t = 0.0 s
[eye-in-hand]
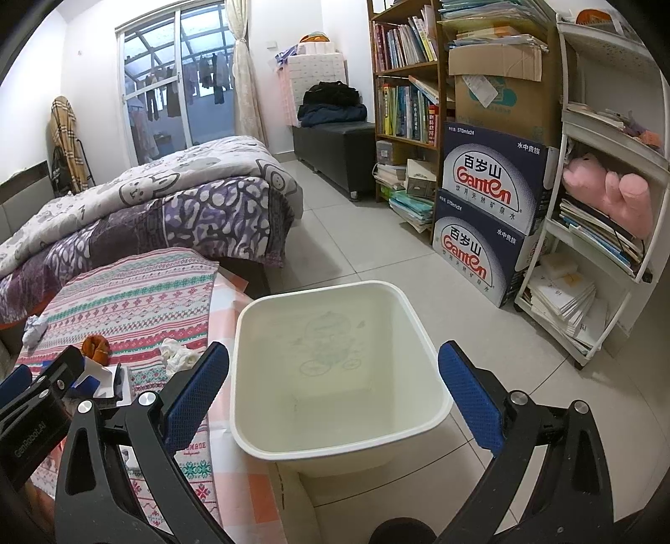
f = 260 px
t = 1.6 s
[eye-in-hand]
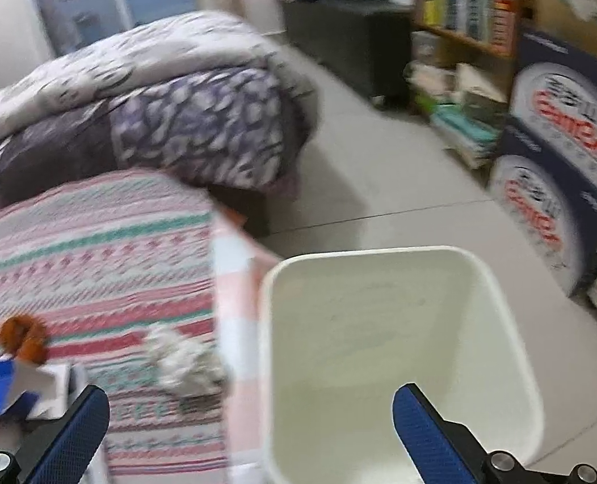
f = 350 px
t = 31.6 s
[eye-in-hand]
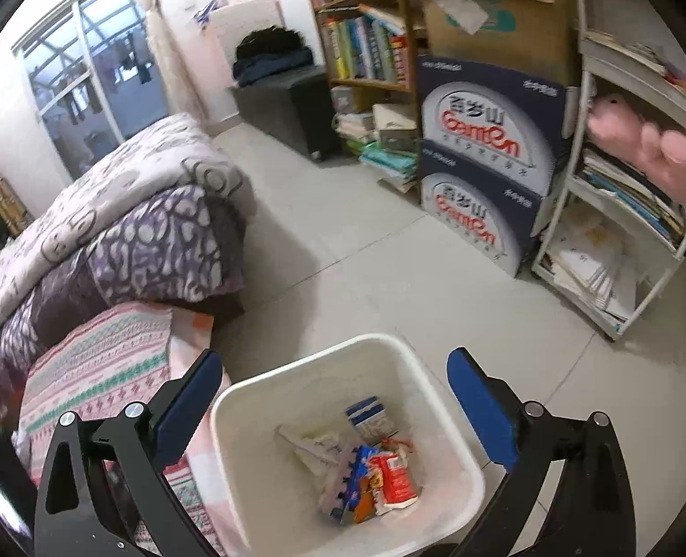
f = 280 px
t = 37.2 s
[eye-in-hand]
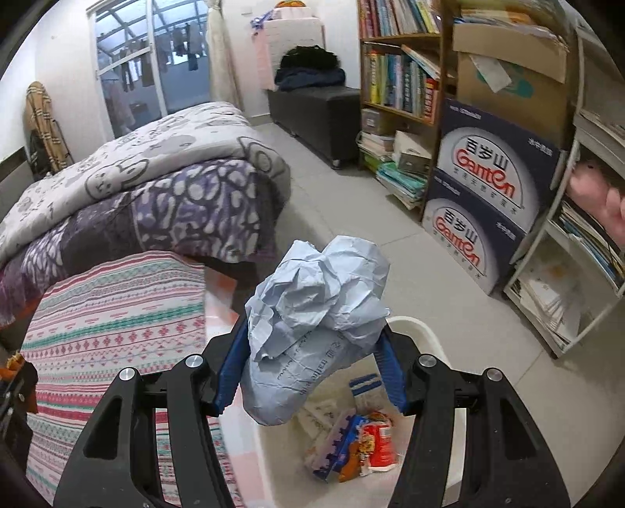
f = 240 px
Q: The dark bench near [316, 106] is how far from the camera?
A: 102.0 cm
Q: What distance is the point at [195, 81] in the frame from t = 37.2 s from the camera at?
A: 168.6 cm
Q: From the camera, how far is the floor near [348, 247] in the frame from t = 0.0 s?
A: 96.5 cm
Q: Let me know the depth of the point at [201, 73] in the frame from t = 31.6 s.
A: 155.1 cm
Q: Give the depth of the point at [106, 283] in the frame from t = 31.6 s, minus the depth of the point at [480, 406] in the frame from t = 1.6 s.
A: 9.5 cm
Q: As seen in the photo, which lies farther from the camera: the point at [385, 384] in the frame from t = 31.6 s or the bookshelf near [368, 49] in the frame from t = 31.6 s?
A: The bookshelf near [368, 49] in the frame from t = 31.6 s
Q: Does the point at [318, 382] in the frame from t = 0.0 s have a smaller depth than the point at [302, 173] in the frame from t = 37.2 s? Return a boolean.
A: True
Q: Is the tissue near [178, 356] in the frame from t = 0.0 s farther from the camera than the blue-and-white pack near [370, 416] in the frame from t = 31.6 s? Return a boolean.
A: False
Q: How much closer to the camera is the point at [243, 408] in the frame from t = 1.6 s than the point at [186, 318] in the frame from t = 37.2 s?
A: 6.5 cm
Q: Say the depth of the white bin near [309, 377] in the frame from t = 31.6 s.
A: 29.5 cm
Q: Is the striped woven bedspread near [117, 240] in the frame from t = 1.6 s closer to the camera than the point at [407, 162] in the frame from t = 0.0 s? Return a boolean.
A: True
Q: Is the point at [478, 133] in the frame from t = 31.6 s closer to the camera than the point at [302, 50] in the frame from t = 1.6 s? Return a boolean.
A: True
